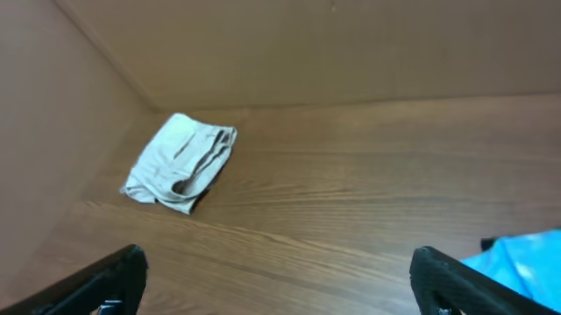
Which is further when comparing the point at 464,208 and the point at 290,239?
the point at 290,239

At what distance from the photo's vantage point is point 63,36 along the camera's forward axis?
835mm

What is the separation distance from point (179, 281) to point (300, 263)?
26.2 cm

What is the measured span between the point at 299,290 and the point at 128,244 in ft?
1.506

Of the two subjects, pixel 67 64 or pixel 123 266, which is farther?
pixel 67 64

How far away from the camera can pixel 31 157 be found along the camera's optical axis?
0.793 metres

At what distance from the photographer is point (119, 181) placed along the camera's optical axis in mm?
879

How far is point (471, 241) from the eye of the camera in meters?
0.442

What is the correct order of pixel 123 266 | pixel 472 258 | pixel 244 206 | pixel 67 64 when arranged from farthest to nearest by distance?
pixel 67 64 > pixel 244 206 > pixel 472 258 > pixel 123 266

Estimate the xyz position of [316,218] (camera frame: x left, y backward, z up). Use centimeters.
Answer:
(-7.7, -56.3, -12.3)

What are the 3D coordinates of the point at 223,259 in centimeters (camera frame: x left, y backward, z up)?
(11.0, -58.1, -21.1)

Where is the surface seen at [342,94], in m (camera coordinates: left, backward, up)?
(-0.162, -0.716, 0.157)

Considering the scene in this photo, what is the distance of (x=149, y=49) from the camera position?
2.675 ft

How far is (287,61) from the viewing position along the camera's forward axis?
0.691m

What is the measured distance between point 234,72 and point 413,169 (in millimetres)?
512

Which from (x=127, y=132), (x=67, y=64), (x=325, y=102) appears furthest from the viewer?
(x=127, y=132)

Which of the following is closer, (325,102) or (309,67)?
(309,67)

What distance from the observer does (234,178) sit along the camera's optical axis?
70.8 cm

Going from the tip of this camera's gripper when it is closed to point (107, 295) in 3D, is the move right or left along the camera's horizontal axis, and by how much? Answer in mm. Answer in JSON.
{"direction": "left", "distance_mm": 45}

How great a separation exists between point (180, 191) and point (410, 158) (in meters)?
0.519

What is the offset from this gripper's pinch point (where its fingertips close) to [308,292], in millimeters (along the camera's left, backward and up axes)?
(-52, -389, -198)

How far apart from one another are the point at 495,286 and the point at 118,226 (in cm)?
85.1

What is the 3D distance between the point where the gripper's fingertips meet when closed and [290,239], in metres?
0.479

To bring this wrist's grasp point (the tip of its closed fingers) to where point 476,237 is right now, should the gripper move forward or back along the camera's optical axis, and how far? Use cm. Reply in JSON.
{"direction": "forward", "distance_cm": 34.9}

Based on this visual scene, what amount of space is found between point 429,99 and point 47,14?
3.421ft

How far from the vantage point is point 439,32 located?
0.529 metres

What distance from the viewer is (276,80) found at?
0.751m
